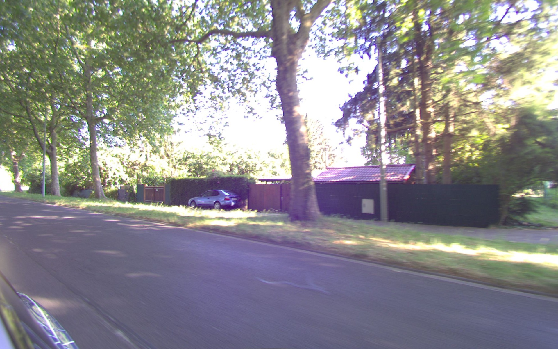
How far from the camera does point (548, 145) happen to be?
37.2ft

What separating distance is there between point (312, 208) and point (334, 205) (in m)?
6.86

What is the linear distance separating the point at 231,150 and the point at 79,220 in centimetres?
1603

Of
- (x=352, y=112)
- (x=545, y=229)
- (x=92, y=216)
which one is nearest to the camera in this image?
(x=545, y=229)

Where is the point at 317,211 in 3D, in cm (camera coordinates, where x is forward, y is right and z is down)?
(883, 129, 113)

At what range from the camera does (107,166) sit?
30542 millimetres

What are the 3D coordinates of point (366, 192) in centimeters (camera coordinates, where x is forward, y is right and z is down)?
(1418, 450, 92)

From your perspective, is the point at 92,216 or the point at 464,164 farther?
the point at 464,164

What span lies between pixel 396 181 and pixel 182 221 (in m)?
11.6

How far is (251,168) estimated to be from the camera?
27077 millimetres

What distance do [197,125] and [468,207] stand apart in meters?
12.8

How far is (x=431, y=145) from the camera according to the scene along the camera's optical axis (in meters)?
14.0

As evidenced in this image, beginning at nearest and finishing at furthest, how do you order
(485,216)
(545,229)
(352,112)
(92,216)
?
(545,229)
(485,216)
(92,216)
(352,112)

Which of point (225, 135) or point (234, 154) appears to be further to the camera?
point (234, 154)

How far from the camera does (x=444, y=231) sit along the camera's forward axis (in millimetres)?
9742

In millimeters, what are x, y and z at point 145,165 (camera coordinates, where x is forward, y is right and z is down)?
(34105, -15245, -894)

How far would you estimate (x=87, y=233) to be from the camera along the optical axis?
8.28m

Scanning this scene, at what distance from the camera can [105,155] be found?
105 ft

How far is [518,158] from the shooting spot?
1005cm

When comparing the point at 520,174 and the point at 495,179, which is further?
the point at 495,179

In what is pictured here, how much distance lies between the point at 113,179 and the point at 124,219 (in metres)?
27.9

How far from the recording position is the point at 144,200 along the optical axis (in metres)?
29.6

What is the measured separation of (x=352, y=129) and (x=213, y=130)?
23.7 ft
